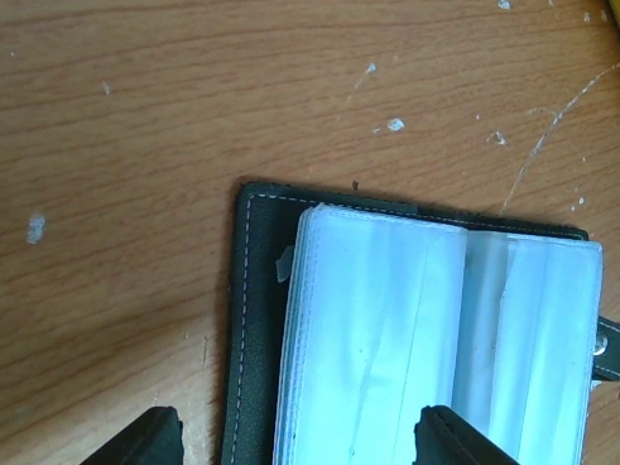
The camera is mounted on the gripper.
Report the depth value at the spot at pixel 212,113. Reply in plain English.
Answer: The z-distance from the camera to the spot at pixel 212,113 is 122 millimetres.
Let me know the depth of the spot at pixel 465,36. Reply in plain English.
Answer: Measured from the camera, the spot at pixel 465,36 is 169 millimetres away.
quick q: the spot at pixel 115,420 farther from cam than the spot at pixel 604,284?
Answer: nope
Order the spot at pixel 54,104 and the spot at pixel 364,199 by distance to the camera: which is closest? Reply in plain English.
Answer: Of the spot at pixel 364,199 and the spot at pixel 54,104, the one nearer the lens is the spot at pixel 54,104.
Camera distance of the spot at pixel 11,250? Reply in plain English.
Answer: The camera's distance to the spot at pixel 11,250 comes out to 99 millimetres.
